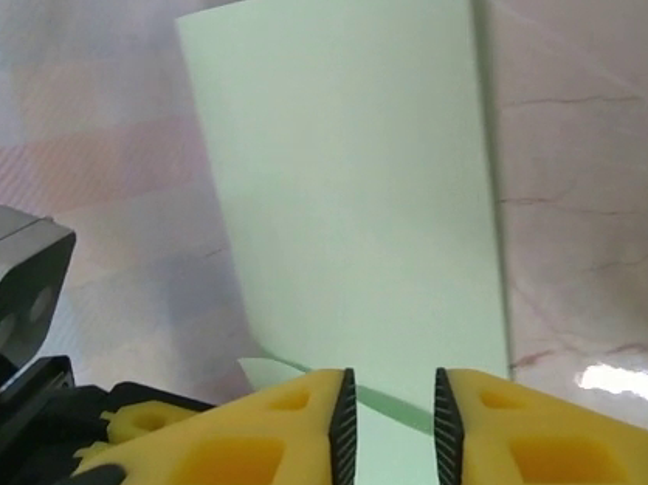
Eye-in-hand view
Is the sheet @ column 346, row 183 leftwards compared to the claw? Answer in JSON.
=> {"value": true}
